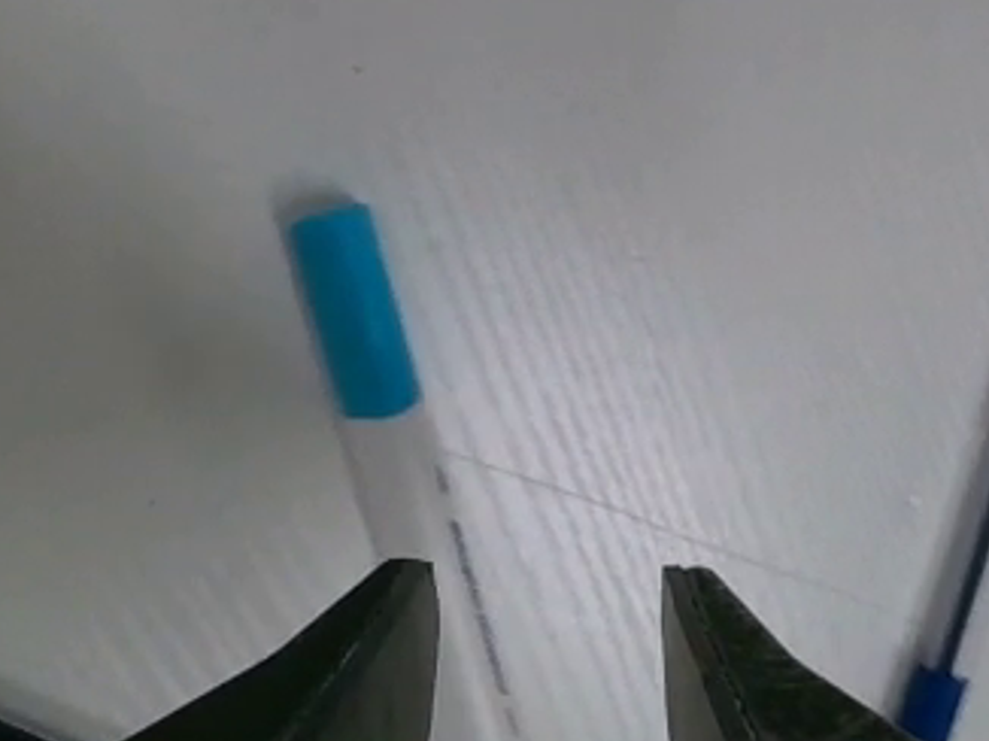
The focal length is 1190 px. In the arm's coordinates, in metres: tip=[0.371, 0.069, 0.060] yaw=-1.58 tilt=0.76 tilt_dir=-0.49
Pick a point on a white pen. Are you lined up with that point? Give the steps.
White pen: at (395, 469)
Where the gripper would land if lowered straight down: (437, 499)
Offset right in the picture ≈ -0.007 m
Offset up in the picture ≈ 0.006 m
Picture right, in the arm's axes = (cos(yaw), sin(yaw)) = (cos(-1.58), sin(-1.58)) = (-0.009, -1.000)
Picture up, in the arm's axes = (-sin(yaw), cos(yaw)) = (1.000, -0.009)
Move = offset right × picture right + offset up × picture up = -0.007 × (-0.009, -1.000) + 0.006 × (1.000, -0.009) = (0.006, 0.007) m
Goal = tip + move = (0.371, 0.069) + (0.006, 0.007) = (0.377, 0.076) m
Distance to move = √(0.006² + 0.007²) = 0.009 m
Lined up (within 0.02 m)? 0.009 < 0.02, so yes
